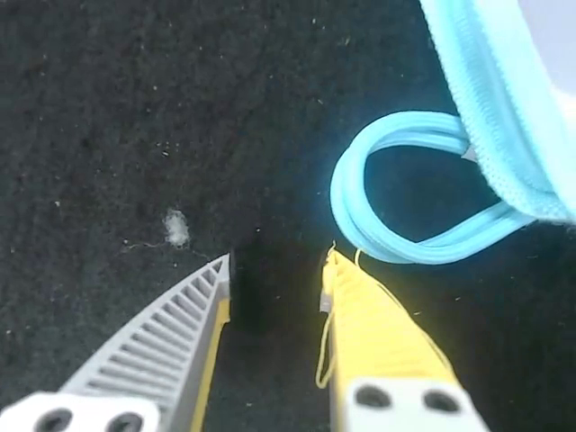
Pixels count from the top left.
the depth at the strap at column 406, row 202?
Approx. 13 cm.
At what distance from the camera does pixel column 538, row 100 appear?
Approx. 11 cm.
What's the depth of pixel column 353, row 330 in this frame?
Approx. 9 cm.
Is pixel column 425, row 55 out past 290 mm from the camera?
No.
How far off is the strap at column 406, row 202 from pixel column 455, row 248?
Approx. 2 cm.
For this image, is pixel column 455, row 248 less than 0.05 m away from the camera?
No.
